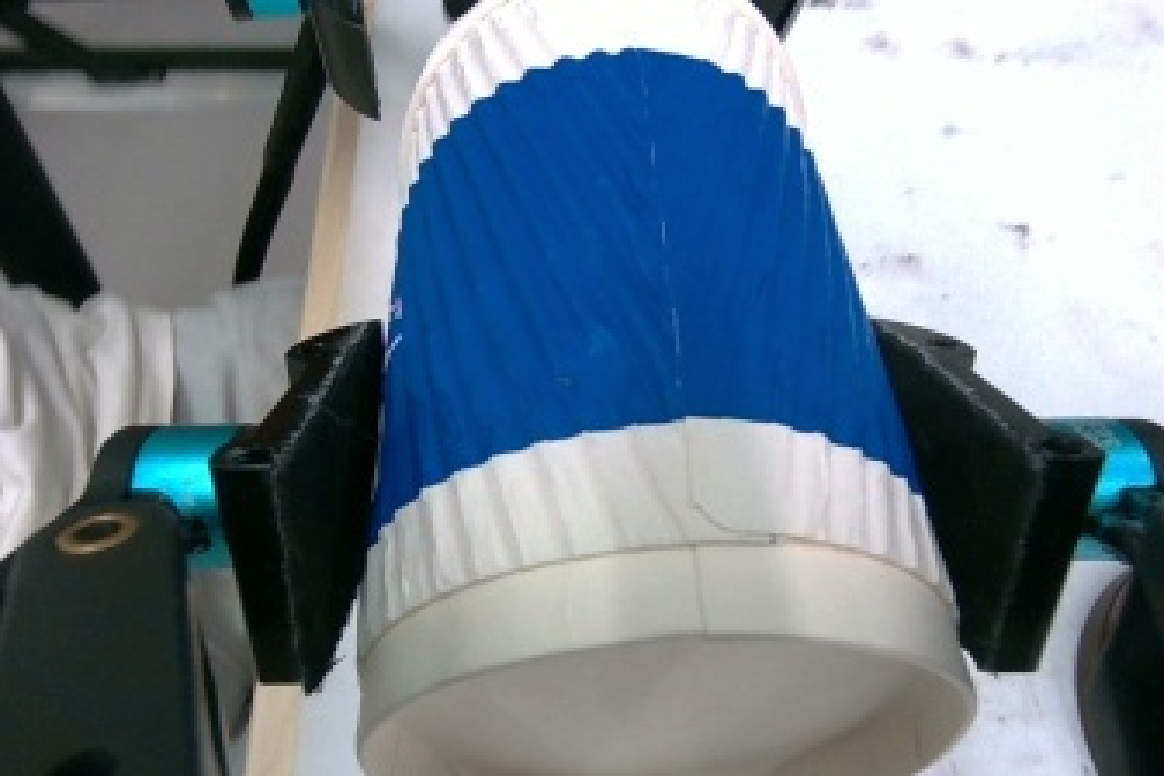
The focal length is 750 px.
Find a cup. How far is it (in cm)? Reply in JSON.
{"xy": [642, 348], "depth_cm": 7.7}
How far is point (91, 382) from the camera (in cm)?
32.0
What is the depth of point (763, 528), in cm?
6.8
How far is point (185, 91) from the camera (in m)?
1.277
